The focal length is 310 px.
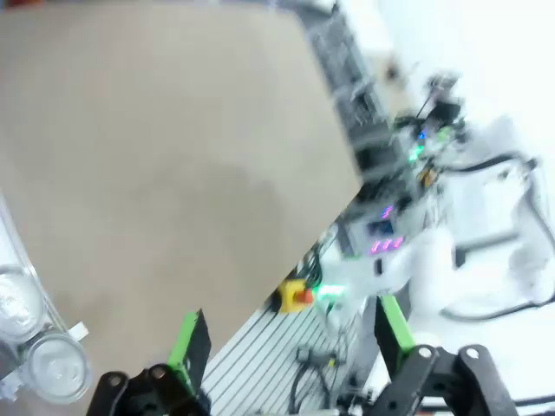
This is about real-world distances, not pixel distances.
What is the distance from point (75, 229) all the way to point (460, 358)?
39.3 centimetres

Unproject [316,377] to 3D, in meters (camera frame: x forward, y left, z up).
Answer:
(0.877, -0.099, -0.467)

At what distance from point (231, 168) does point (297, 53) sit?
514 millimetres

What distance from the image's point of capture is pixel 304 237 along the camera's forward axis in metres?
0.707

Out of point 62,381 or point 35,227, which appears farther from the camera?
point 35,227

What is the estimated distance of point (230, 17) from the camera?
614 millimetres

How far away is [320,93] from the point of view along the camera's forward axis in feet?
2.983

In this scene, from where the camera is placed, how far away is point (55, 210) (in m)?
0.305

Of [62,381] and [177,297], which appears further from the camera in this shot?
[177,297]

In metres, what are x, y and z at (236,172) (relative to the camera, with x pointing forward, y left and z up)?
(0.565, 0.087, 0.095)

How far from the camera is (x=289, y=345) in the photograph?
2.662 feet

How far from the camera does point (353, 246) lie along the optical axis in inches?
126.25

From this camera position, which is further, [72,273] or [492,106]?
[492,106]

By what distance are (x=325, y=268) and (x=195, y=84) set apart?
0.661 metres

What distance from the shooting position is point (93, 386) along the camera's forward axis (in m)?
0.296

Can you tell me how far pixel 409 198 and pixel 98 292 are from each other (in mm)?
2684

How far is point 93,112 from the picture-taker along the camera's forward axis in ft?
1.162

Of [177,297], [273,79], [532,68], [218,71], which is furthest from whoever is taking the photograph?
[532,68]

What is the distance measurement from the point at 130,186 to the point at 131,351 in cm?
22.1

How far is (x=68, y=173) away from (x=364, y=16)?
9.450 feet

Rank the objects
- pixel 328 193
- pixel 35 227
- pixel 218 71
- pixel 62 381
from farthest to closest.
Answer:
pixel 328 193, pixel 218 71, pixel 35 227, pixel 62 381

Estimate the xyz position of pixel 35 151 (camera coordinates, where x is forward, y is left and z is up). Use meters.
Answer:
(0.288, 0.299, 0.088)

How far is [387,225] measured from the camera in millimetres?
2946
